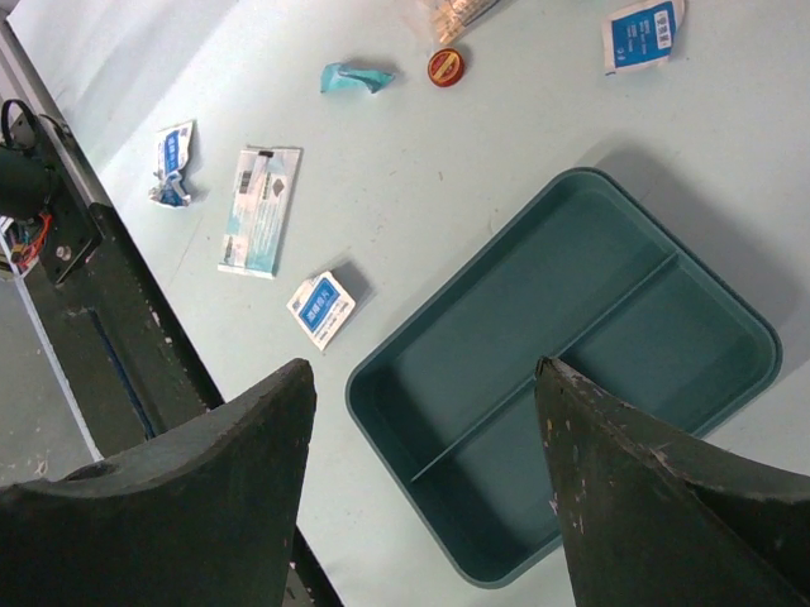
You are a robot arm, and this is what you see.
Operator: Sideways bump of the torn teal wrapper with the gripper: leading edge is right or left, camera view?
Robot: left
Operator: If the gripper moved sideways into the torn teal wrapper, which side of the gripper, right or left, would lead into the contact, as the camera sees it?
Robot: left
